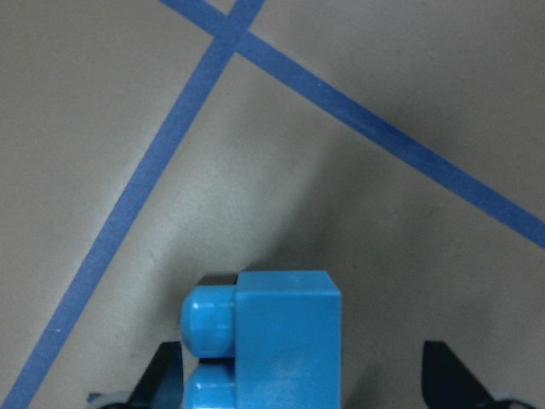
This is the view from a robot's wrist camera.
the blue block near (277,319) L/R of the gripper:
left
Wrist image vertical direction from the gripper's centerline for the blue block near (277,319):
up
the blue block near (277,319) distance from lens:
14cm
